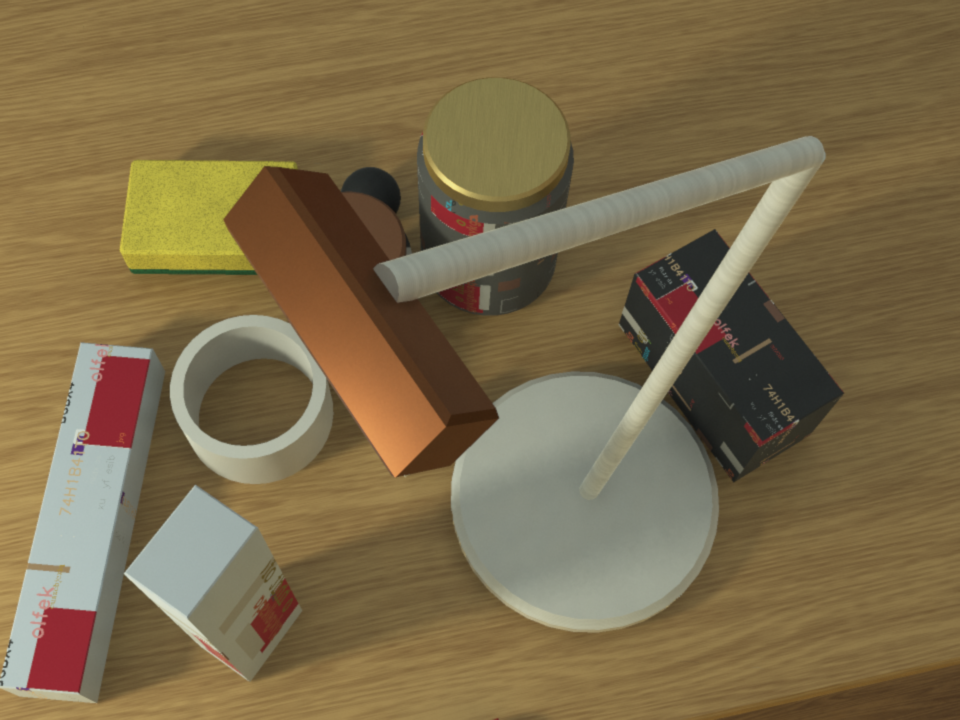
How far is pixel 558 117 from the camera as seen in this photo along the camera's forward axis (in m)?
0.664

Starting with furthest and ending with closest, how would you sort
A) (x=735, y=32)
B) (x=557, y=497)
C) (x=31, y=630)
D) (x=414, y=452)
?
(x=735, y=32)
(x=557, y=497)
(x=31, y=630)
(x=414, y=452)

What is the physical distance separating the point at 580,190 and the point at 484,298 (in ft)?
0.404

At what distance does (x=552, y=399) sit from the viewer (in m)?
0.731

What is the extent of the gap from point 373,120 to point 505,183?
0.713 feet

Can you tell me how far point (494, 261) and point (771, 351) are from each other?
39.1cm

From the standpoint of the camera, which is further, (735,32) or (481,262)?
(735,32)

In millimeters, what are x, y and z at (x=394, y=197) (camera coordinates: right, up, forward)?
(-56, 106, 772)

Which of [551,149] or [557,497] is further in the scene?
[557,497]

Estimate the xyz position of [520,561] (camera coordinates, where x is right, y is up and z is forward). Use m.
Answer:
(0.024, -0.117, 0.690)

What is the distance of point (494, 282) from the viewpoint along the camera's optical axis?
723 millimetres

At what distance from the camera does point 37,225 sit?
0.791 meters

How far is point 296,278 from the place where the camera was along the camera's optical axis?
0.317 m

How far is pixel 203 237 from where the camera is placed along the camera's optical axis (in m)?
0.756

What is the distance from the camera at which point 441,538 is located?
71.2 centimetres

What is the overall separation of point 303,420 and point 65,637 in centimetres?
17.5

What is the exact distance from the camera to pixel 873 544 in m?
0.718
